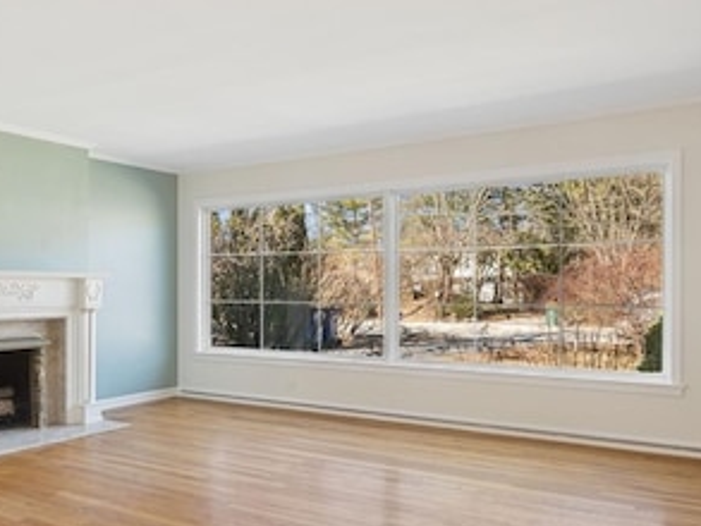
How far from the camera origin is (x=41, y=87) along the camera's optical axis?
171 inches

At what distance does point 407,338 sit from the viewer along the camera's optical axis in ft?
19.3

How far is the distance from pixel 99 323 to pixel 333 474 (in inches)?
131

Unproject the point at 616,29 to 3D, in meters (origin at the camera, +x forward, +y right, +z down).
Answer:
(3.33, 1.35, -1.17)

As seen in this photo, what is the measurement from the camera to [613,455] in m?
4.51

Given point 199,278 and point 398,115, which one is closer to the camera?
point 398,115

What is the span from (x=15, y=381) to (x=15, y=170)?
1760 millimetres

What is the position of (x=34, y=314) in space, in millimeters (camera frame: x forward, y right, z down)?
(5292, -2533, 427)

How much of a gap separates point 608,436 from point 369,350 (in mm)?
2253

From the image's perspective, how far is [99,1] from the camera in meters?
3.06

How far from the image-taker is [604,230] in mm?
4977

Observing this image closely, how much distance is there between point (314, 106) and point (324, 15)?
1.57 meters

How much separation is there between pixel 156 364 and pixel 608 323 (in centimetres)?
456

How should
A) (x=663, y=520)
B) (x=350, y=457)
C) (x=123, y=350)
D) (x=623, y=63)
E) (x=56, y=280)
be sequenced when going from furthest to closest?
(x=123, y=350) > (x=56, y=280) > (x=350, y=457) > (x=623, y=63) > (x=663, y=520)

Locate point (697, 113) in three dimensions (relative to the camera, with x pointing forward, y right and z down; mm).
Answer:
(4524, 2413, -1028)

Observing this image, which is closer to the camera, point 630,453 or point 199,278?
point 630,453

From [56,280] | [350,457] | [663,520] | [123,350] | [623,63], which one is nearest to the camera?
[663,520]

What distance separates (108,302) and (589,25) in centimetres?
503

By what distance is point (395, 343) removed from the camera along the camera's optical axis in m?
5.91

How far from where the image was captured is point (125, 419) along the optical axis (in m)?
5.84

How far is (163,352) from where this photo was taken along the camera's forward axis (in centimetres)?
704

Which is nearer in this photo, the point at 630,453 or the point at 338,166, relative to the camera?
the point at 630,453

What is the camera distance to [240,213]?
704 cm
